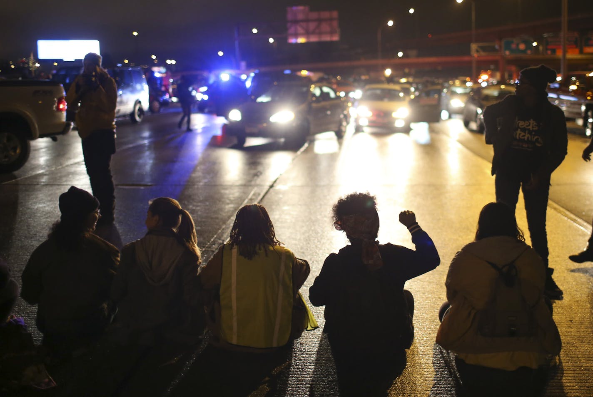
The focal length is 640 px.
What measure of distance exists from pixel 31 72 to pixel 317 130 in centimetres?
1000

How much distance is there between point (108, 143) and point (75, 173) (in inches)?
181

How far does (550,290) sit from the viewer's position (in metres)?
5.20

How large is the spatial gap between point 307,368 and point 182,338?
884 millimetres

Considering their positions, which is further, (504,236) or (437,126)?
(437,126)

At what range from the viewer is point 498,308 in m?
3.44

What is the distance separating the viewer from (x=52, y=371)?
3898 mm

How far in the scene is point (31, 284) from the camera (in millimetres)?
4094

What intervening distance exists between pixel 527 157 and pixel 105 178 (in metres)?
4.93

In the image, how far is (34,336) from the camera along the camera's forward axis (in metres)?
4.45

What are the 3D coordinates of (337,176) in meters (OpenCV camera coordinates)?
(0.73, -0.40, 11.55)

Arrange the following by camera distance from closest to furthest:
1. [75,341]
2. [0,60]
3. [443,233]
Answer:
[75,341] < [443,233] < [0,60]

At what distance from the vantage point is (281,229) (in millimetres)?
7590

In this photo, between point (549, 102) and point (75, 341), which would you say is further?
point (549, 102)

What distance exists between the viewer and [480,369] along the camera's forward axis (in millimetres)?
3562

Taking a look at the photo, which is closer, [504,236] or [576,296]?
[504,236]

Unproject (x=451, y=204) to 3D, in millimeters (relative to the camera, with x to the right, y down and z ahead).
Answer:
(2166, 90, 8938)

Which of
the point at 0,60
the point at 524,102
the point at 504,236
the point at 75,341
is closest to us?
the point at 504,236

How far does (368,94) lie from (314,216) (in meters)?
14.9

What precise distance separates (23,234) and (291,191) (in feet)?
13.7

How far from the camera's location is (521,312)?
11.3ft

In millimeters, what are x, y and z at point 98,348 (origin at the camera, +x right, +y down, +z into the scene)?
(-1303, 990, 4199)

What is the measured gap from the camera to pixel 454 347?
3643mm
